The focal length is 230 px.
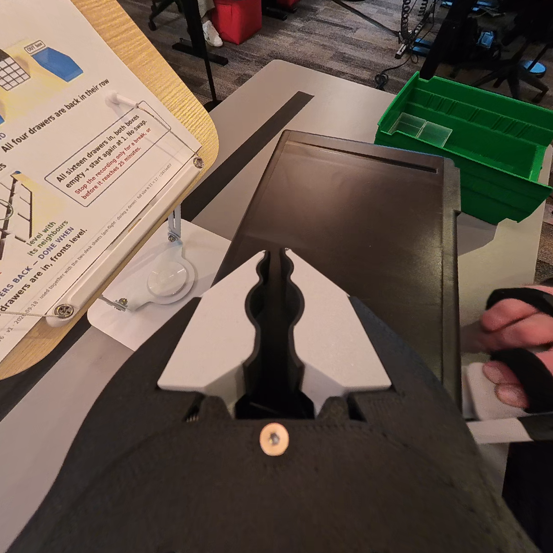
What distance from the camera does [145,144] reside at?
0.241m

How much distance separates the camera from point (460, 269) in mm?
403

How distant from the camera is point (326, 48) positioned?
213.5cm

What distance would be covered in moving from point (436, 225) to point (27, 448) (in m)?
0.514

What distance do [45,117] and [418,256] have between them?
316 millimetres

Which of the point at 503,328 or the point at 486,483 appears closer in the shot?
the point at 486,483

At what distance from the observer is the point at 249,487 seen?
43 millimetres

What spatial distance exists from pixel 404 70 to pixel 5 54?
107.55 inches

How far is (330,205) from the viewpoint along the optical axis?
0.185 m

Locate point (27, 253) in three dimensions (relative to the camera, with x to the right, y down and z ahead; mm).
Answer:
(-196, -19, 184)

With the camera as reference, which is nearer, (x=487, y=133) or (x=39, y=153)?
(x=39, y=153)

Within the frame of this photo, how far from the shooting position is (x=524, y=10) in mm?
1395

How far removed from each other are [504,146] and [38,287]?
2.570 feet

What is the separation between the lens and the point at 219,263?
0.402 meters

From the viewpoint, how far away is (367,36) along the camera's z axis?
225.2cm

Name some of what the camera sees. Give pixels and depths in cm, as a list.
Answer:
- green bin (479, 185): 40.1 cm
- wooden stand (166, 89): 25.8 cm
- black cabinet (359, 224): 17.6 cm

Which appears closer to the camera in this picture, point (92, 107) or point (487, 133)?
point (92, 107)

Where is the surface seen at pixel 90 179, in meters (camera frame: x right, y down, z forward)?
(-0.168, -0.088, 0.212)
